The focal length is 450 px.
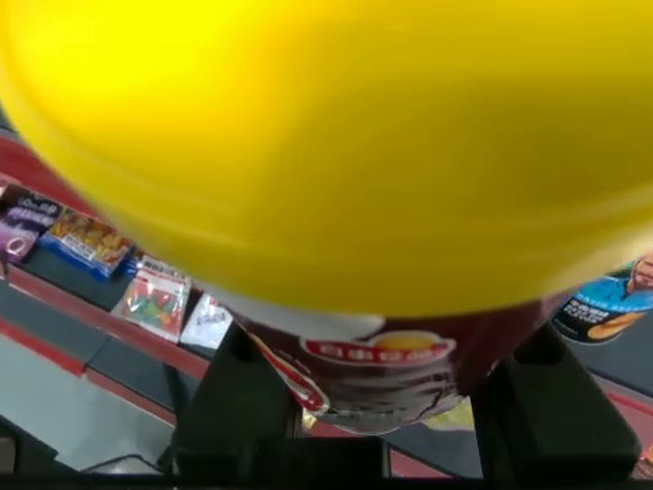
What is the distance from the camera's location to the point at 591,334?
0.902ft

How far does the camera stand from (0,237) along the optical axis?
32.29 inches

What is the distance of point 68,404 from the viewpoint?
3.658 feet

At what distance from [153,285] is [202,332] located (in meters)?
0.12

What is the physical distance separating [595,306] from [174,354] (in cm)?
63.1

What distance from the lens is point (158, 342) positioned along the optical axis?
2.387ft

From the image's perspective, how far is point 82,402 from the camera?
111.8 centimetres

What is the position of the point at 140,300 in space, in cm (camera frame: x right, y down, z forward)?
(-30.5, 9.0, 74.5)

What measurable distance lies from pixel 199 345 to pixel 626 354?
1.936 feet

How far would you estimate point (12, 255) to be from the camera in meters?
0.80

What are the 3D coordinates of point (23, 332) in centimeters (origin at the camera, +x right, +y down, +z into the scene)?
(-76.7, 22.2, 116.0)

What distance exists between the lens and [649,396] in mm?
269

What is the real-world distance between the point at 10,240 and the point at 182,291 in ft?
1.14

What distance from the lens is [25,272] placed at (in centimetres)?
79.1

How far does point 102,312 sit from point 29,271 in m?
0.16

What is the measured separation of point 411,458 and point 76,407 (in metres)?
0.88

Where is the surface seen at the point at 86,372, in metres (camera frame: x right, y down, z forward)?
(-0.591, 0.313, 1.122)

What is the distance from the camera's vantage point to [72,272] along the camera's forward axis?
0.79m
